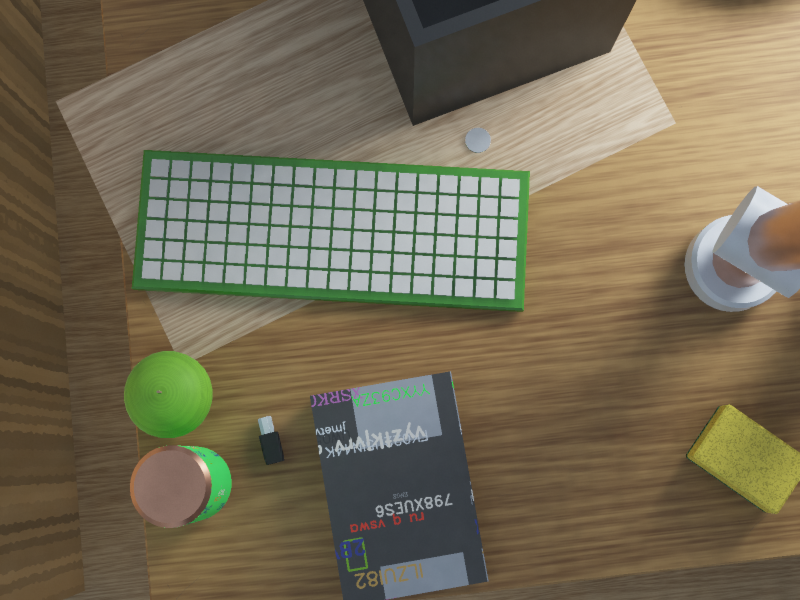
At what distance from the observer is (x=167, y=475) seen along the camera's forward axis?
97.4 cm

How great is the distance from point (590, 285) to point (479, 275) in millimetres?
105

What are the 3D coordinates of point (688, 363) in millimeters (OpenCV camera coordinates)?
(264, 58, 1106)

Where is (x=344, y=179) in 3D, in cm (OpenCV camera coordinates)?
(-5.1, -11.1, 111.2)

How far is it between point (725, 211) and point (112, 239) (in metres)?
0.99

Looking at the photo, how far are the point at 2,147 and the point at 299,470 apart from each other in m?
0.73

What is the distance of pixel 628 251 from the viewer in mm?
1120

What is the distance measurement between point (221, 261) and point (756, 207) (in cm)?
46.9

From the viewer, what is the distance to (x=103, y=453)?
5.759 feet

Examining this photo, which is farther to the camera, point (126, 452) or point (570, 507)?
point (126, 452)

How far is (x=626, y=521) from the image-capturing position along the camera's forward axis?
3.570ft

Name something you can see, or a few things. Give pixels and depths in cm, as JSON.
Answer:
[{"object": "plug", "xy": [270, 441], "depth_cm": 108.6}, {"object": "keyboard", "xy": [332, 230], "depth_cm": 110.9}]

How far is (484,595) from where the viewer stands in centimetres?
172.7

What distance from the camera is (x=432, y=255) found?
110.6 cm

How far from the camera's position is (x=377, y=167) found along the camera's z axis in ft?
3.66

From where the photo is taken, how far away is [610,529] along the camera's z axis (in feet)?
3.57

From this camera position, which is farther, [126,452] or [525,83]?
[126,452]
